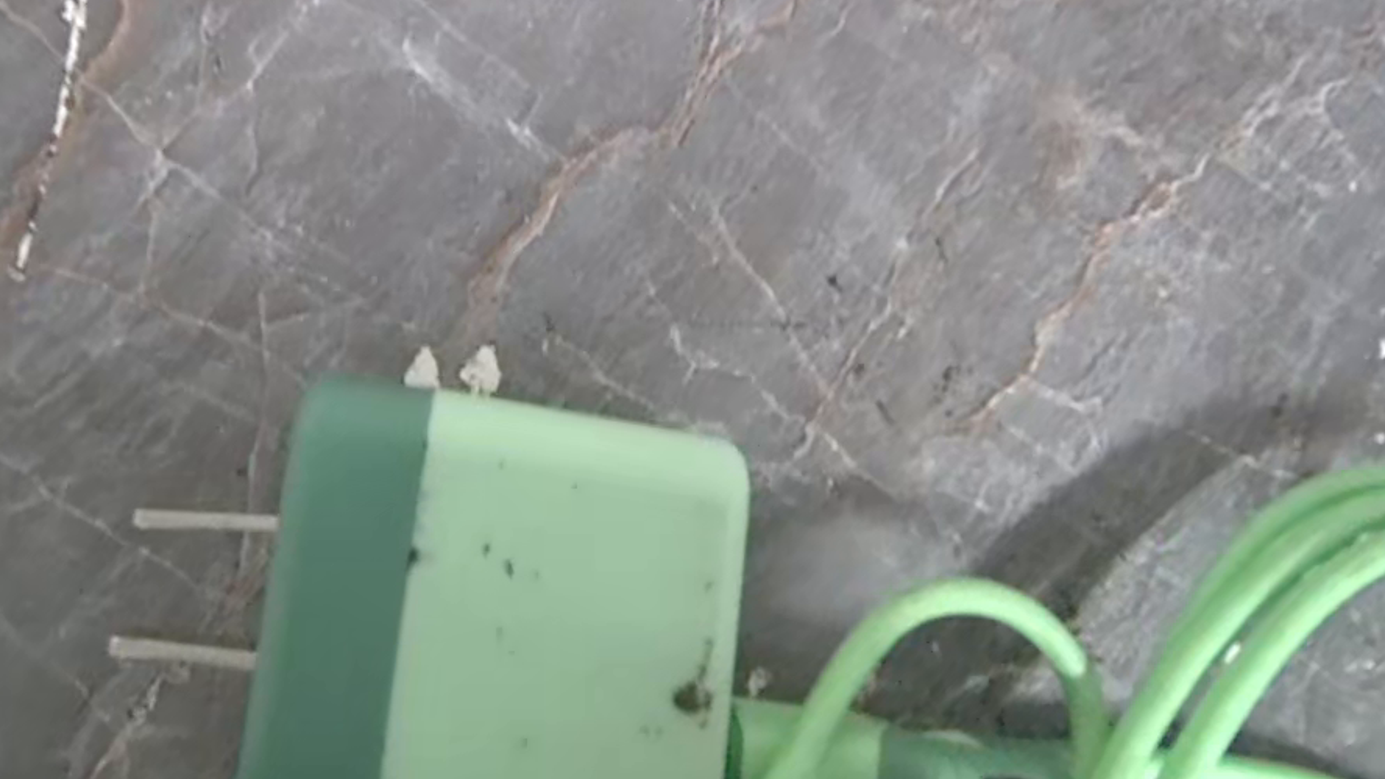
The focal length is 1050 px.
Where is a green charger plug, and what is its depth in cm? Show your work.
Position in the image: (499, 720)
Opposite edges: (265, 608), (731, 683)
Size in pixels = √((731 - 265)² + (683 - 608)²) = 472 px
Real size ≈ 4.4 cm
Distance from the camera = focal length · real size / size in pixels = 1050 · 4.4 / 472 = 9.8 cm
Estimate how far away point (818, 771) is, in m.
0.10
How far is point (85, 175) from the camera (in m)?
0.13
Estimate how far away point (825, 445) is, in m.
0.13
